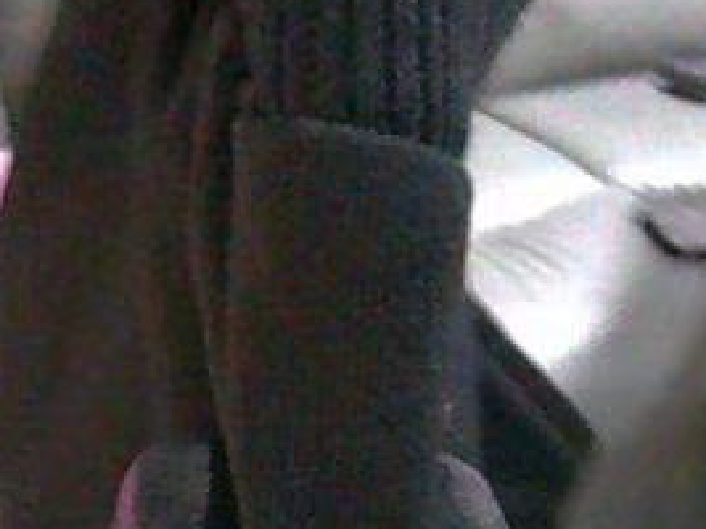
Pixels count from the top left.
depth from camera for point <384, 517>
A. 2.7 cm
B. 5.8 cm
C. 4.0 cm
B. 5.8 cm
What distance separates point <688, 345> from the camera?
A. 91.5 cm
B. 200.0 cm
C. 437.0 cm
A. 91.5 cm
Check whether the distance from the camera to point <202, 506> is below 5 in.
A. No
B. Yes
B. Yes
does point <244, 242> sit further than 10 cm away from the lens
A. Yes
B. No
B. No
